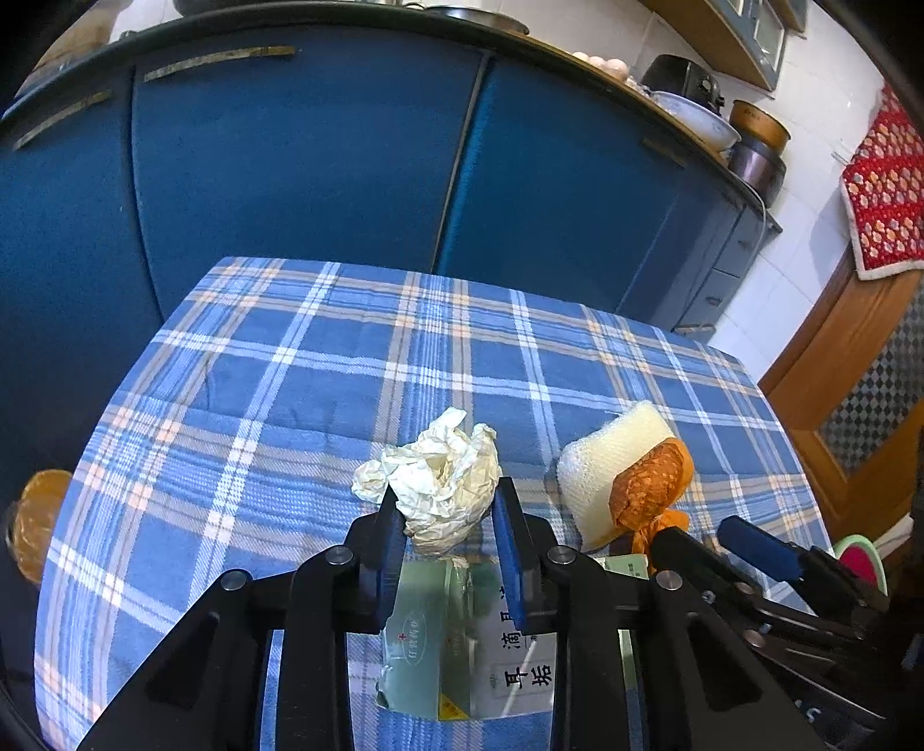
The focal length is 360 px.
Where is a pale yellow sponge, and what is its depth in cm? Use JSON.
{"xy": [618, 451], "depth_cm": 16.0}
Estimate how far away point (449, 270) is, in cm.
48.4
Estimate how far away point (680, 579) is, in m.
0.062
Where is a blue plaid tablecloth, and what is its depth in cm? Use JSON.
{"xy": [324, 370], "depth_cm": 18.8}
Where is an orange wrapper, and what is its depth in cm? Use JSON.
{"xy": [652, 485], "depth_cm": 11.5}
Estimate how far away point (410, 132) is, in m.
0.311
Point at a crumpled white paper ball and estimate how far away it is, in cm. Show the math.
Pixel: (441, 479)
Endpoints: (404, 445), (483, 515)
Span in the image = √((483 - 404)² + (515 - 445)²) = 106 px
Real span ≈ 3.2 cm
Distance from the camera = focal length · real span / span in the image = 360 · 3.2 / 106 = 10.9 cm
